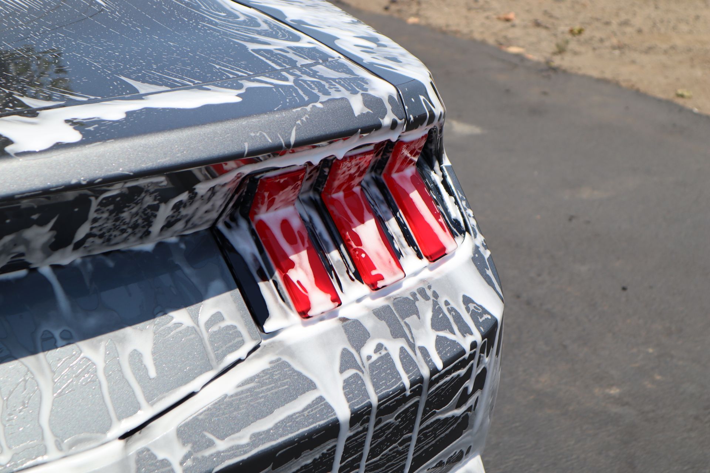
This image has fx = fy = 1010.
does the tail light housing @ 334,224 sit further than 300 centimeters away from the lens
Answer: no
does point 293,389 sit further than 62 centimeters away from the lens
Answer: yes
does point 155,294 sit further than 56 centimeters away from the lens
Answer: yes
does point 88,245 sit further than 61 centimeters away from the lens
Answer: yes
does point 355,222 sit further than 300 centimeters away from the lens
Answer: no
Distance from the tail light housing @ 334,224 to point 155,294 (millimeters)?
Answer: 296
